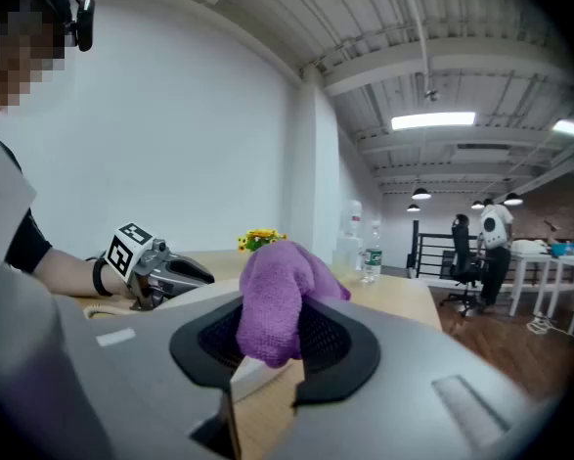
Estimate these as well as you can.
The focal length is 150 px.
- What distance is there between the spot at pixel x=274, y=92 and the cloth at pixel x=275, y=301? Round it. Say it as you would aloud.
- One hundred seventy-seven centimetres
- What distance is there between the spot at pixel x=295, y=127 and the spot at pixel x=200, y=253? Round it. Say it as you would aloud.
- One hundred forty-eight centimetres
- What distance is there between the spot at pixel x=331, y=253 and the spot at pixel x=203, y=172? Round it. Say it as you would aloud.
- One hundred thirty-two centimetres
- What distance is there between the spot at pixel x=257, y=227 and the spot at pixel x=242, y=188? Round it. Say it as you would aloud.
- Thirty-two centimetres
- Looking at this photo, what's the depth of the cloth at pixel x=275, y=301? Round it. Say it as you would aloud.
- Eight centimetres
